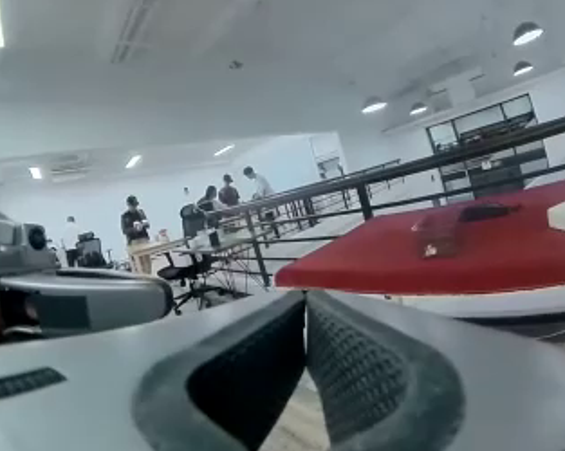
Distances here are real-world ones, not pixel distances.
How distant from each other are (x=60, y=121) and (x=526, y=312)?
16.159ft

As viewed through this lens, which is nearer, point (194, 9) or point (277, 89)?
point (194, 9)

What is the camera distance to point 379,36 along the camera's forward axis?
168.46 inches

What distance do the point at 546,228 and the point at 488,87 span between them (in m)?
6.618

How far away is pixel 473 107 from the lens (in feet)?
16.880

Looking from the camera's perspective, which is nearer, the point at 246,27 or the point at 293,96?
the point at 246,27

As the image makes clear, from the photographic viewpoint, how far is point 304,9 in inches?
127.99

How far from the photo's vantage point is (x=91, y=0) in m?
2.000

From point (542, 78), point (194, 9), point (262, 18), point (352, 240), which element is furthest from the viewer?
point (542, 78)

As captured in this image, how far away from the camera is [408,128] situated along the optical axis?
18.792 feet

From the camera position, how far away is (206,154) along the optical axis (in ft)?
18.041

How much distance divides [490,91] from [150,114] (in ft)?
23.435

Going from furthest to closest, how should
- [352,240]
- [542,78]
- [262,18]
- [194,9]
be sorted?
[542,78] > [262,18] > [194,9] > [352,240]

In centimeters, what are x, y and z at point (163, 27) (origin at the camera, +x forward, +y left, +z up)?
(294.2, 173.8, 263.3)

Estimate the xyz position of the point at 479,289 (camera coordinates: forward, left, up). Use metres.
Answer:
(0.612, -0.495, -0.189)

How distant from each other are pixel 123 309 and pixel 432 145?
6911 millimetres

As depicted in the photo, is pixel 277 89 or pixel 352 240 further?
pixel 277 89

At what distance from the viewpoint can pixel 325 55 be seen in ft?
15.608

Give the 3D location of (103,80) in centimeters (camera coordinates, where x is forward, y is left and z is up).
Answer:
(311.1, 261.5, 191.2)

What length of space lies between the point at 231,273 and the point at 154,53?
351.3 centimetres

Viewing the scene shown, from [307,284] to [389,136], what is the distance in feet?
19.238

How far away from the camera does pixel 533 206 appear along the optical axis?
78.7 cm

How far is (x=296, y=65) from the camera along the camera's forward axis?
193.30 inches
